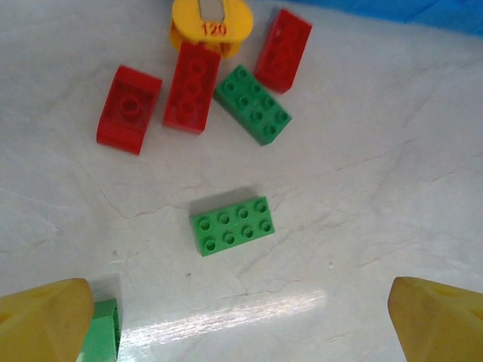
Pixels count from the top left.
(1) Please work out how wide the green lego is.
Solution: 3.1 centimetres.
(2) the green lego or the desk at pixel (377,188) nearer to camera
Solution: The green lego.
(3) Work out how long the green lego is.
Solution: 6.3 centimetres.
